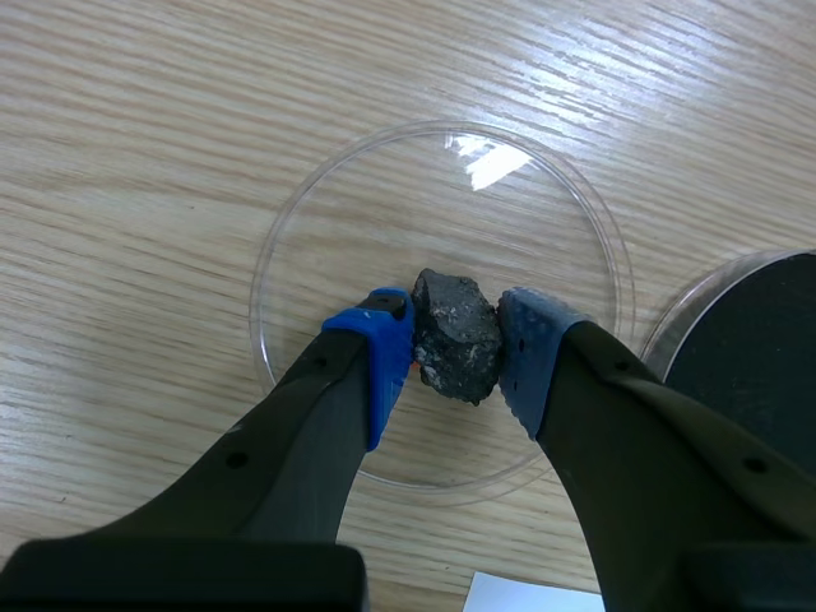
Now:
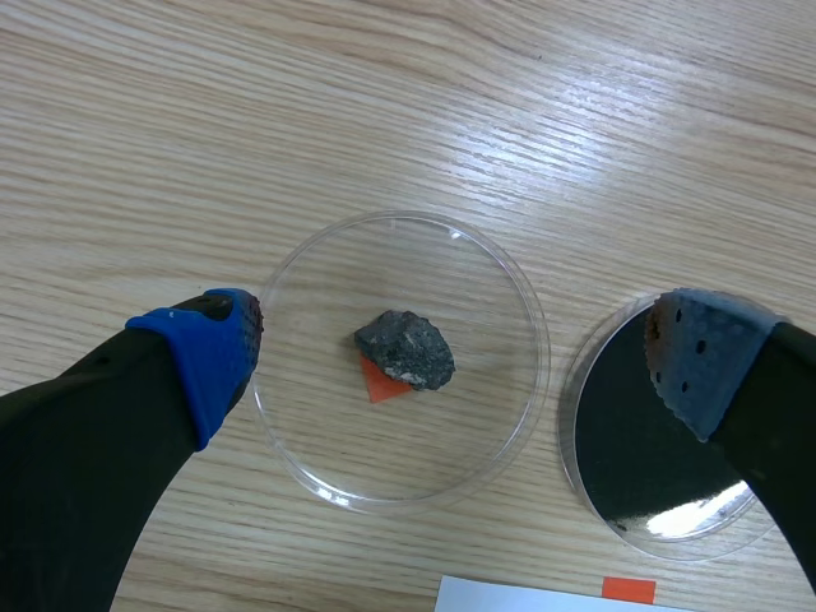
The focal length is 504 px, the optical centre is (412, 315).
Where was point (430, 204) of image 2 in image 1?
[493, 116]
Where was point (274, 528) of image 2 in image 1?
hidden
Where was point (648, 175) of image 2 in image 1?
[776, 94]
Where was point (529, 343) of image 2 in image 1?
[604, 304]
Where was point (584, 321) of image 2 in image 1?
[673, 280]
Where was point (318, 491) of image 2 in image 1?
hidden
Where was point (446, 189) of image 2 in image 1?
[516, 97]
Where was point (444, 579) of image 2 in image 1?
[476, 576]
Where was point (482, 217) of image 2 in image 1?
[559, 137]
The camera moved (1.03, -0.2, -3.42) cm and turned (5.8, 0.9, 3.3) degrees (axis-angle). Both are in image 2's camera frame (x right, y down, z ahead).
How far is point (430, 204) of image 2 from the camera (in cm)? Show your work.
In image 1: (493, 116)
Lens distortion: small
Corrected for the turn = (493, 116) rotated by (-5.8, -0.9, -3.3) degrees = (473, 169)
Disparity in x = 473 - 430 = 43 px
Pixels from centre = 473 - 412 = 61 px
Depth = (focal length * move right - pixels from centre * move ahead) / disparity = (504 * 1.03 - 61 * (-3.42)) / 43 = (519.12 - (-208.62)) / 43 = 727.74 / 43 = 16.9 cm
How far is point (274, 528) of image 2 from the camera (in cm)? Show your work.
In image 1: hidden, so can't triangulate
Estimated depth ≈ 16.1 cm
